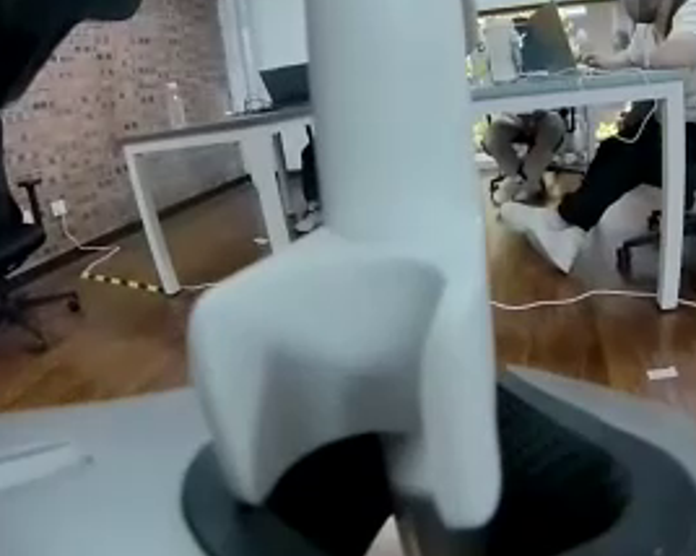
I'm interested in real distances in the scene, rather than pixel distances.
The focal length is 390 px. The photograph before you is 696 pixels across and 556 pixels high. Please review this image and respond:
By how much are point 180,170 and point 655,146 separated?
345.9cm

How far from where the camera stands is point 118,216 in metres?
2.889

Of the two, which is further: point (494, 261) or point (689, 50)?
point (494, 261)

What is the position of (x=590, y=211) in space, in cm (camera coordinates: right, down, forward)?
(83.9, -19.5, 119.0)

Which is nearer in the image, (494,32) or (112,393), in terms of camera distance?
(494,32)

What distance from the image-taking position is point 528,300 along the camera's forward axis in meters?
1.293

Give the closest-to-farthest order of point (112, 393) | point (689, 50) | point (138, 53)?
1. point (689, 50)
2. point (112, 393)
3. point (138, 53)

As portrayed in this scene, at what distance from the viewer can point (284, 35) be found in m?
3.202

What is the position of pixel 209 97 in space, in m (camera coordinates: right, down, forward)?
(-1.384, -1.611, 3.476)

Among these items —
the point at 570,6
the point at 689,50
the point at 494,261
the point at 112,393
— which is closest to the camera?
the point at 689,50

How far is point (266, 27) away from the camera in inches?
127.15

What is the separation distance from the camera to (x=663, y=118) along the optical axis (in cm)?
76.6

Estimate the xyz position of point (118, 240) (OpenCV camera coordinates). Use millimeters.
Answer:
(-1729, -201, 2919)

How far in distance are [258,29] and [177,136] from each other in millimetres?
2557

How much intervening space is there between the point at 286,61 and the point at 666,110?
3.363 m

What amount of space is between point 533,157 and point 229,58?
124.17 inches

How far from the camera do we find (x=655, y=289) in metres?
1.098

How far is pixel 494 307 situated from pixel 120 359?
4.469 feet

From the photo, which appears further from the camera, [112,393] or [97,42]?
[97,42]

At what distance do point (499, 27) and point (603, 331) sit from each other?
37.10 inches

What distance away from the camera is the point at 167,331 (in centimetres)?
163.6

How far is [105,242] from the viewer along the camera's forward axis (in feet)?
9.257

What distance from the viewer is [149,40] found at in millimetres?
2773
